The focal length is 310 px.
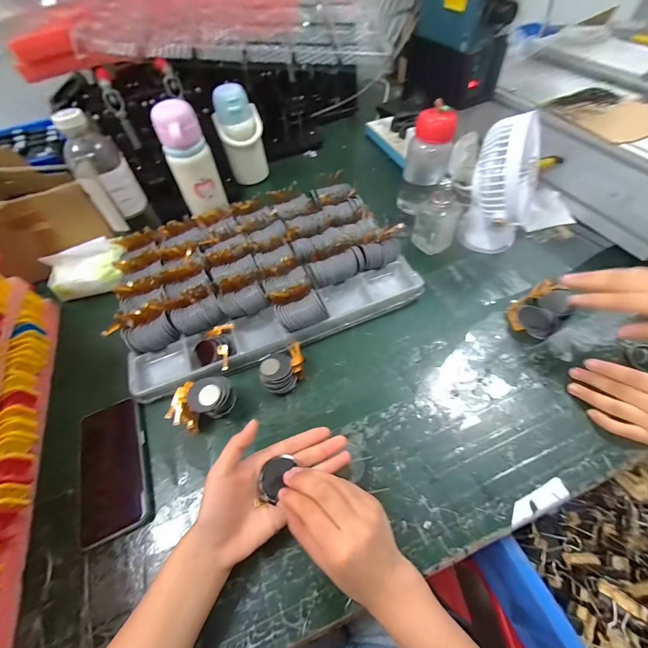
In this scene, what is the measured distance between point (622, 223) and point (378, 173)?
1.548ft

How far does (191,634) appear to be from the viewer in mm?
266

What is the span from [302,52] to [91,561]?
718 millimetres

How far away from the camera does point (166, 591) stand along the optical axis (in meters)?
0.26

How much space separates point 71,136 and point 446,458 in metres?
0.70

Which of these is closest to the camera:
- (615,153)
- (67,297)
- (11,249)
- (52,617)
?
(52,617)

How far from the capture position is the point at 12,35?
0.49 meters

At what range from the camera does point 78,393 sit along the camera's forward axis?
1.519 feet

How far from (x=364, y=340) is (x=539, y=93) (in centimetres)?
56.2

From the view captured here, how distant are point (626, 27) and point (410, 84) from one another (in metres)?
0.46

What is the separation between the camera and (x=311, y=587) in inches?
12.01

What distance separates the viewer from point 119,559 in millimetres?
331

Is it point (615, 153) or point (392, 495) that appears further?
point (615, 153)

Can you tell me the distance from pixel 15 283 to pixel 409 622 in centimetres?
69.0

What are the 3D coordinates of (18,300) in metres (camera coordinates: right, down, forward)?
(-0.474, -0.036, 0.482)

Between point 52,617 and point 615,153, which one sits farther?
point 615,153

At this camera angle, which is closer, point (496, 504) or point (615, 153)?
point (496, 504)

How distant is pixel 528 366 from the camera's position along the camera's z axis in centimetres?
42.0

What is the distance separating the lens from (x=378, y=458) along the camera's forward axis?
0.37 m

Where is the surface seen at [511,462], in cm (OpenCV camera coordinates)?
(21.4, 15.8, 35.5)

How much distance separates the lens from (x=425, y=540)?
318 mm

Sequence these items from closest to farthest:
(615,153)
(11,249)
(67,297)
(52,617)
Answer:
(52,617), (615,153), (11,249), (67,297)

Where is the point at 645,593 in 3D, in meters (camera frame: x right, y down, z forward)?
(0.378, 0.316, 0.365)
